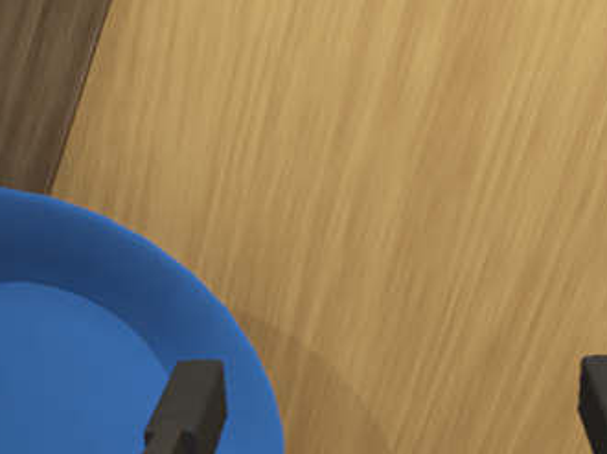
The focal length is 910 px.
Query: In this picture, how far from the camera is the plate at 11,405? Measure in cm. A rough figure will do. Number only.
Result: 31
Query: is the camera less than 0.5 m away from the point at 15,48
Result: yes
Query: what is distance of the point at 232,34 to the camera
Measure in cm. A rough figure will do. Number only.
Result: 27
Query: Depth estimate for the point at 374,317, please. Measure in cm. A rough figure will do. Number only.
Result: 29
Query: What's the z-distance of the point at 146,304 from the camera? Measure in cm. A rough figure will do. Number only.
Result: 28
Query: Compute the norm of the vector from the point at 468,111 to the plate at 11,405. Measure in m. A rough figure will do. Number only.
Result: 0.18
